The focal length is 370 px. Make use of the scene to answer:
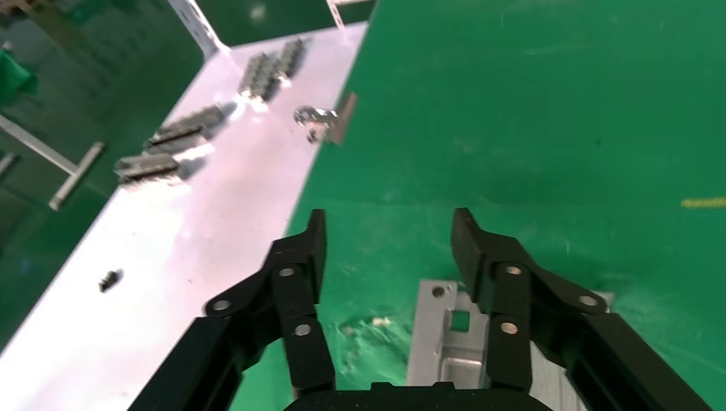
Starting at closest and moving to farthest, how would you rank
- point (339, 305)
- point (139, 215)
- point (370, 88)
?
point (339, 305)
point (370, 88)
point (139, 215)

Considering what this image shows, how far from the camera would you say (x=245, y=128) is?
64.4 centimetres

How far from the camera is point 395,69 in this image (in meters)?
0.423

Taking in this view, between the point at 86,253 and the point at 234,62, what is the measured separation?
18.43 inches

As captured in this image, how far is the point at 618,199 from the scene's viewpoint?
26.2cm

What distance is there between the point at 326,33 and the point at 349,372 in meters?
0.676

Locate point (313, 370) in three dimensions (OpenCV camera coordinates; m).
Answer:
(-0.011, 0.036, 0.084)

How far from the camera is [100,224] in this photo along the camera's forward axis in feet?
2.045

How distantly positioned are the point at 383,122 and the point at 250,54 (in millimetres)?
546

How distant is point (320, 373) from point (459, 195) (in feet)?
0.798

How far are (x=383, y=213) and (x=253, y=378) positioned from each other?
0.162 meters

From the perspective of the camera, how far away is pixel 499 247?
130 mm

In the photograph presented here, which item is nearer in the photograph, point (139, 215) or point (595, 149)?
point (595, 149)

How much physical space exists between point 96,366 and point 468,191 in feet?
1.635

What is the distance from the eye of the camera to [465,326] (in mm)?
243

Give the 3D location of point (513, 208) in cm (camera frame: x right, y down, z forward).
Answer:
(11.4, -0.1, 28.3)

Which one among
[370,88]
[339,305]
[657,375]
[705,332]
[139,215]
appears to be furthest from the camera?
[139,215]

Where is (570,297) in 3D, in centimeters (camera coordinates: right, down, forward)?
(5.9, 2.5, 10.5)

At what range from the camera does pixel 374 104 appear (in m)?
0.401

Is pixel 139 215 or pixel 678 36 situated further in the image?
pixel 139 215

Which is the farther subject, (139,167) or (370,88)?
(139,167)

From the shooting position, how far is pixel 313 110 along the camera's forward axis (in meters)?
0.423

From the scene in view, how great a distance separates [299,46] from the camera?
0.734 meters
